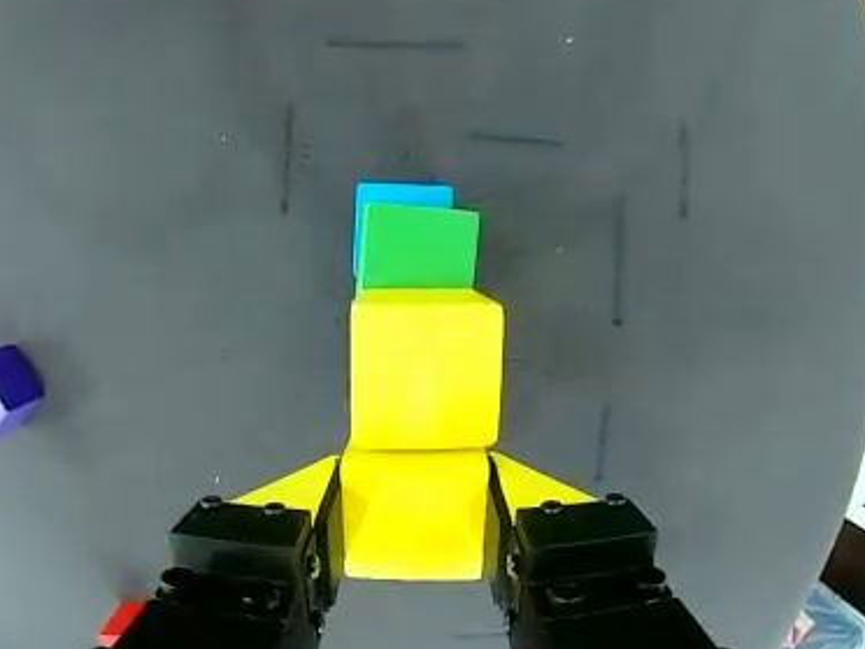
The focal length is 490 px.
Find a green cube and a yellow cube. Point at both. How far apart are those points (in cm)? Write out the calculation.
Green cube: at (412, 247), depth: about 11.9 cm
Yellow cube: at (424, 345), depth: about 8.6 cm
Gap across the image: about 2.0 cm
Depth gap = 11.9 - 8.6 = 3.3 cm
Straight-line distance = sqrt(gap across the image^2 + depth gap^2) = sqrt(2.0^2 + 3.3^2) = 3.9 cm
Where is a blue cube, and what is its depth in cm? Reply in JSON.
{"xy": [424, 189], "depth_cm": 16.1}
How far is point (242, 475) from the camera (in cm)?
18.0
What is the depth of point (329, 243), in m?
0.175
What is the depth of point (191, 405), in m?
0.176
